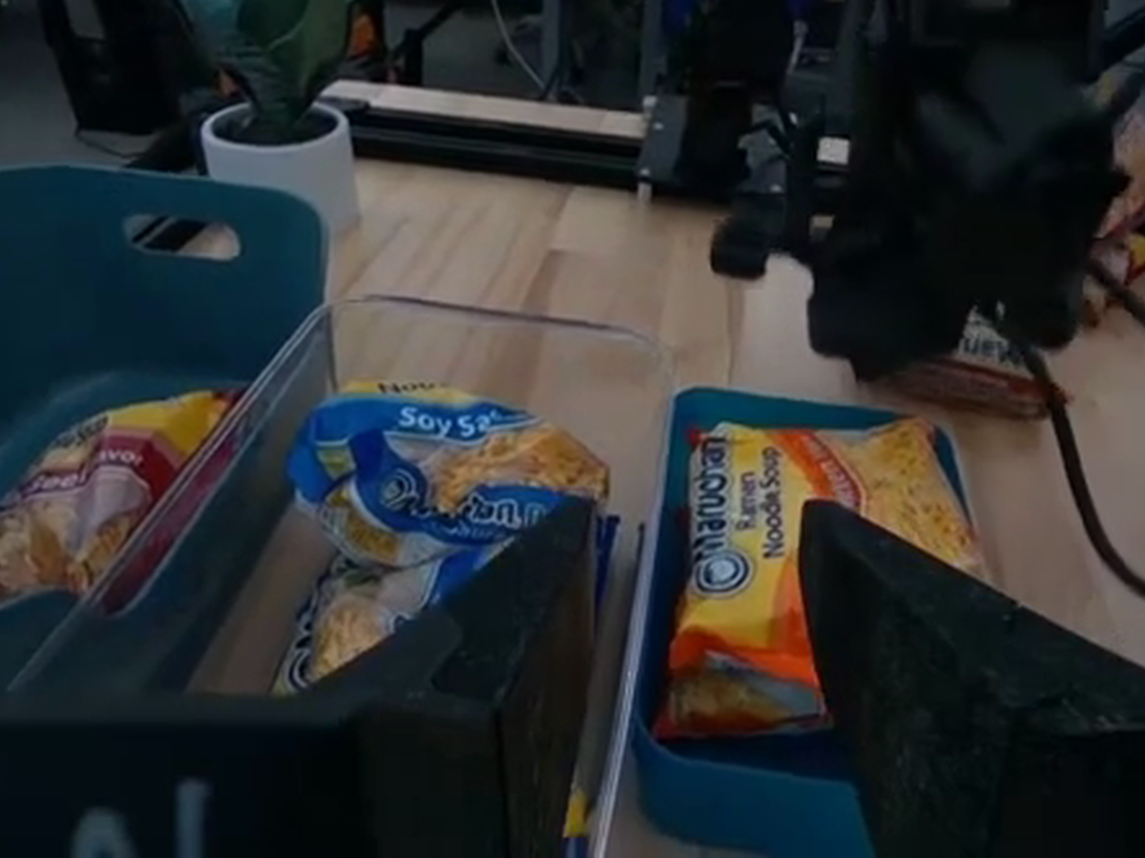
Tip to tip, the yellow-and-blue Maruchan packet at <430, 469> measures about 11.5 centimeters.
